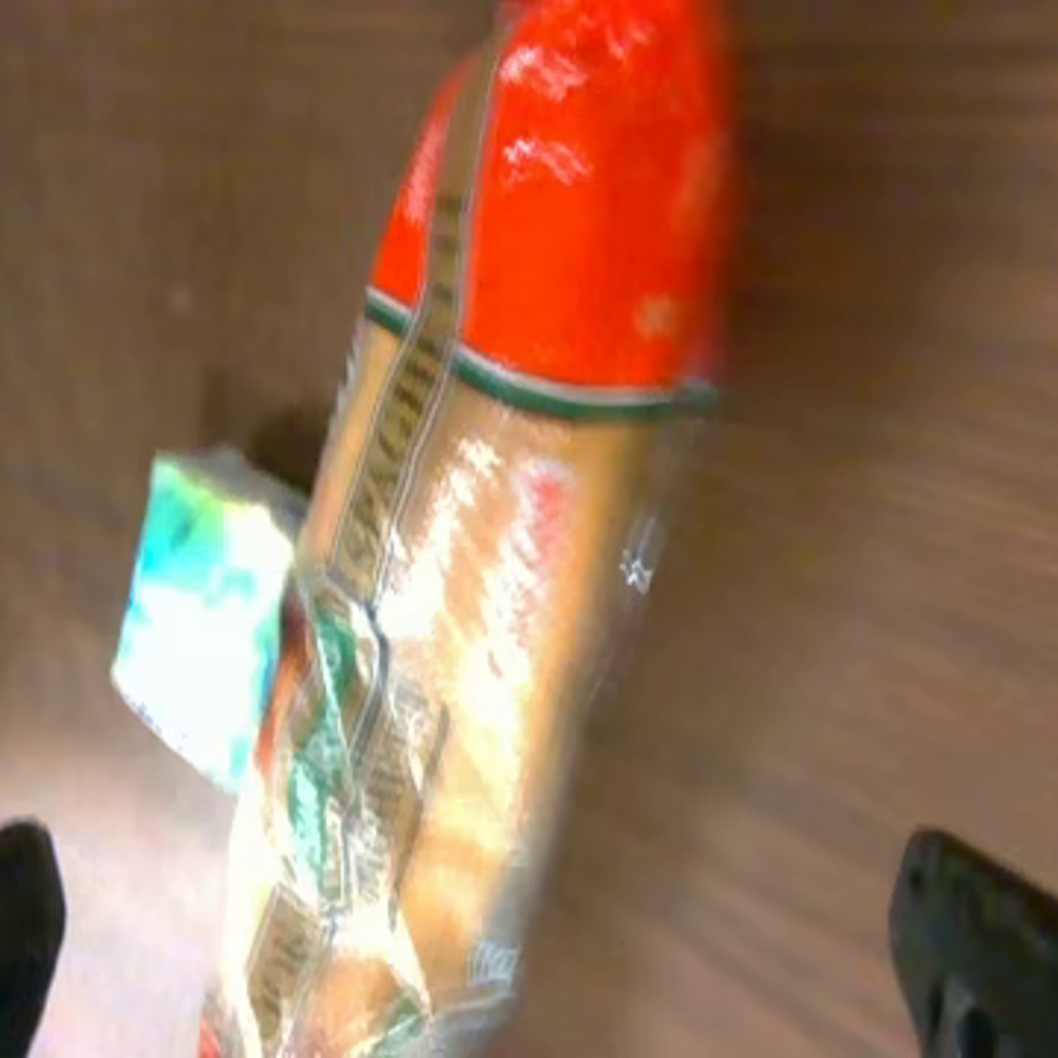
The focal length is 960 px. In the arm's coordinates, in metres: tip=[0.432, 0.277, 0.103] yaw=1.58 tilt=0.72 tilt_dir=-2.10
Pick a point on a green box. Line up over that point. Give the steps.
Green box: at (204, 601)
Spot straight below the gripper: (820, 669)
Gap right in the image ≈ -0.146 m
Gap up in the image ≈ 0.002 m
Image right, in the arm's axes = (cos(yaw), sin(yaw)) = (cos(1.58), sin(1.58)) = (-0.009, 1.000)
Image up, in the arm's axes = (-sin(yaw), cos(yaw)) = (-1.000, -0.009)
Move = gap right × image right + gap up × image up = -0.146 × (-0.009, 1.000) + 0.002 × (-1.000, -0.009) = (-0.001, -0.146) m
New position = tip + move = (0.432, 0.277) + (-0.001, -0.146) = (0.431, 0.131) m
Length of the move = √((-0.001)² + (-0.146)²) = 0.146 m
Already lined up (within 0.02 m)? 0.146 ≥ 0.02, so no
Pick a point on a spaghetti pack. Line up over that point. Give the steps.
Spaghetti pack: at (483, 530)
Spot straight below the gripper: (820, 669)
Gap right in the image ≈ -0.041 m
Gap up in the image ≈ 0.028 m
Image right, in the arm's axes = (cos(yaw), sin(yaw)) = (cos(1.58), sin(1.58)) = (-0.009, 1.000)
Image up, in the arm's axes = (-sin(yaw), cos(yaw)) = (-1.000, -0.009)
Move = gap right × image right + gap up × image up = -0.041 × (-0.009, 1.000) + 0.028 × (-1.000, -0.009) = (-0.028, -0.041) m
New position = tip + move = (0.432, 0.277) + (-0.028, -0.041) = (0.404, 0.236) m
Length of the move = √((-0.028)² + (-0.041)²) = 0.050 m
Already lined up (within 0.02 m)? 0.050 ≥ 0.02, so no
